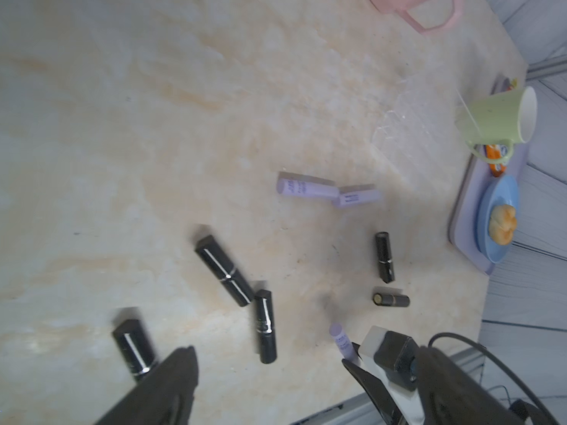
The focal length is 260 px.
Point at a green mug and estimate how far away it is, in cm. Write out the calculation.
Position in the image: (498, 120)
Edge pixels: (491, 96), (512, 155)
Size in pixels = sqrt((512 - 491)**2 + (155 - 96)**2) = 63 px
True size ~ 10.0 cm
Depth = focal length * true size / size in pixels = 260 * 10.0 / 63 = 41.3 cm
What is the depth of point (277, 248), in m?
0.29
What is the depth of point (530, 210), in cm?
68.5
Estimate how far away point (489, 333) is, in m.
0.73
